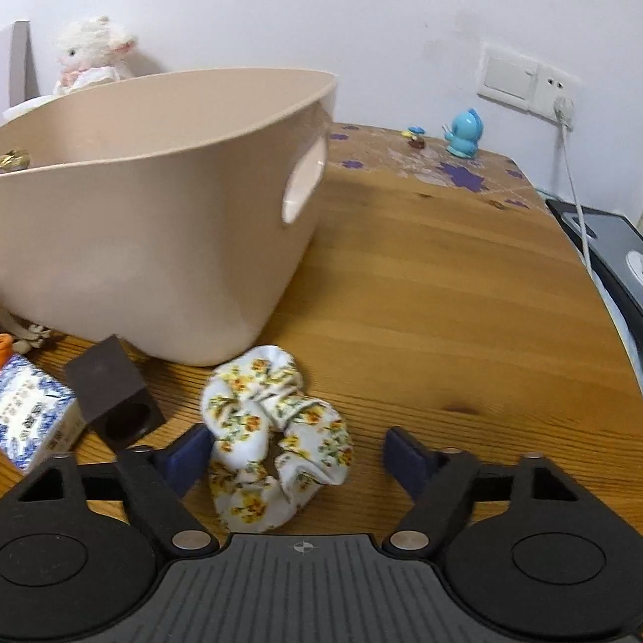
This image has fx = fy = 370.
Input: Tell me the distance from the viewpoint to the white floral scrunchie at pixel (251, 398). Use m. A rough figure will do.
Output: About 0.15 metres.
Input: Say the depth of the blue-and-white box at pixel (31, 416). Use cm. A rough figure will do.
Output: I'd estimate 14 centimetres.
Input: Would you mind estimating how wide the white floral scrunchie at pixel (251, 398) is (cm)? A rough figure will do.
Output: That'd be about 5 centimetres.
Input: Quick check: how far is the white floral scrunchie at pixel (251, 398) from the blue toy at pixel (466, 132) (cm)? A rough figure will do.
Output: Somewhere around 46 centimetres.
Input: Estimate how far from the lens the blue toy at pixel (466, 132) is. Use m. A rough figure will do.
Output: About 0.40 metres from the camera.
